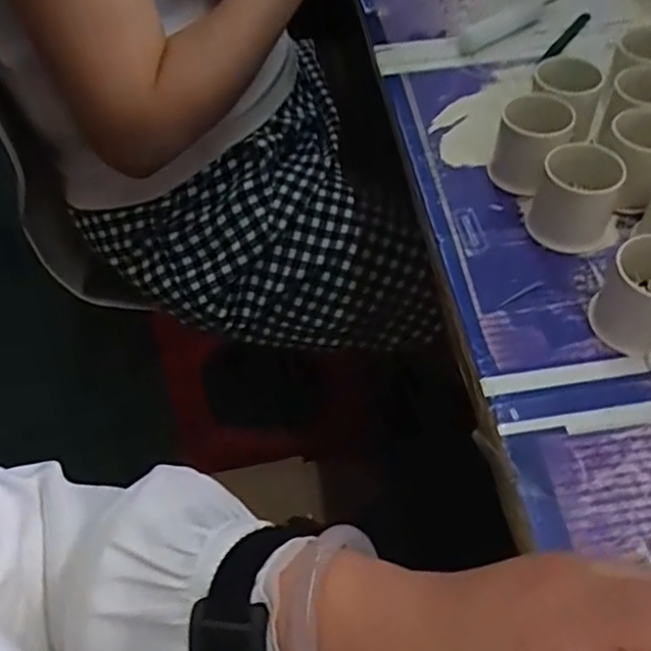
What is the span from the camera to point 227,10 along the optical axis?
19.86 inches

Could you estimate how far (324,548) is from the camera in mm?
253

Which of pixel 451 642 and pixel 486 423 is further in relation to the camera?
pixel 486 423

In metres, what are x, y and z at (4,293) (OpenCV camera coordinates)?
(-0.544, -0.053, 1.105)

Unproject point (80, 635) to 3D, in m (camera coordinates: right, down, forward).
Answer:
(-0.102, 0.128, 0.263)

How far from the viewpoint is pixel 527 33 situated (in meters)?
0.601

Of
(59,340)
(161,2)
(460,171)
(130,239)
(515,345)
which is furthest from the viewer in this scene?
(59,340)

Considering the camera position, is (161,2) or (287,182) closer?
(161,2)

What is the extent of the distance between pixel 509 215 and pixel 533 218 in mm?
18

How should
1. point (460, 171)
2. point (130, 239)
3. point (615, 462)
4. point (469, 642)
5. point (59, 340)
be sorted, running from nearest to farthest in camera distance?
point (469, 642)
point (615, 462)
point (460, 171)
point (130, 239)
point (59, 340)

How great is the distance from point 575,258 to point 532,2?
1.004 feet

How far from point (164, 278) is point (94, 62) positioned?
0.225 metres

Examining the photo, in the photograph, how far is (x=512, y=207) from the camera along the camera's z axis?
45.9 cm

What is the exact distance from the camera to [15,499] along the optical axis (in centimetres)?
28.7

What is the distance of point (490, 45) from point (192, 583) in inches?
20.89

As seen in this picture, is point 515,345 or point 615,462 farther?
point 515,345

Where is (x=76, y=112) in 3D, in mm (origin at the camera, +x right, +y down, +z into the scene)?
(-215, -183, 566)

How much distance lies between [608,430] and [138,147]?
48.9 centimetres

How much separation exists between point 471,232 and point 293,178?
281 millimetres

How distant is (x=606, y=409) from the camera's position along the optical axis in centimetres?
35.3

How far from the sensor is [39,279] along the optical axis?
1.096m

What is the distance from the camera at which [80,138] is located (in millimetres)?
603

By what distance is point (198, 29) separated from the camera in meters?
0.505
